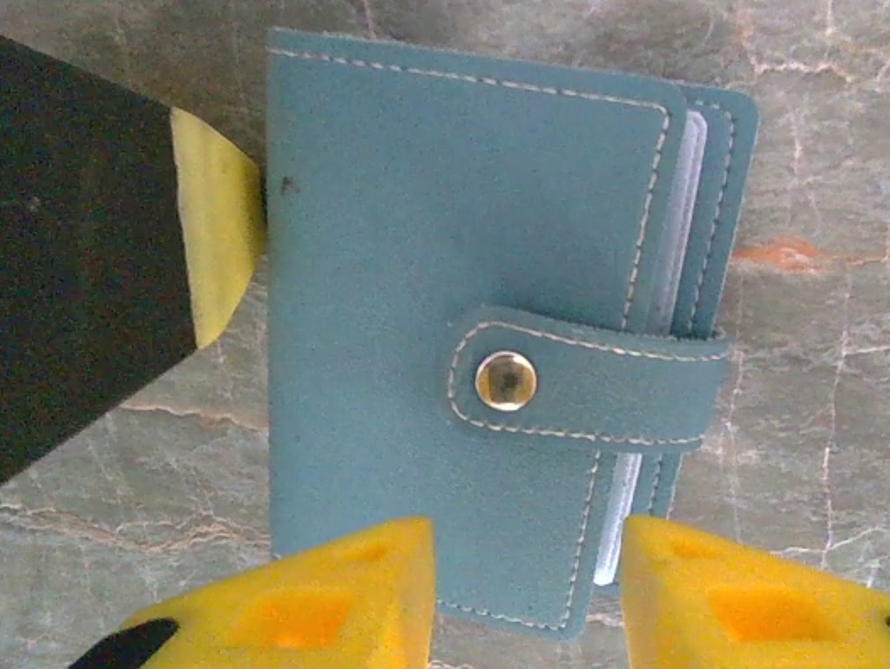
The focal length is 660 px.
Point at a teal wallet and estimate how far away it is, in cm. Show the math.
Pixel: (501, 234)
Edge pixels: (271, 315), (724, 371)
Size in pixels = √((724 - 271)² + (371 - 315)²) = 456 px
Actual size ≈ 7.9 cm
Distance = focal length × actual size / size in pixels = 660 × 7.9 / 456 = 11.4 cm
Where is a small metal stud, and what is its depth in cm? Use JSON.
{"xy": [505, 375], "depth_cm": 10.6}
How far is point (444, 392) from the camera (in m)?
0.108
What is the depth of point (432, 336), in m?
0.111
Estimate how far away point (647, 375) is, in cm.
10.7
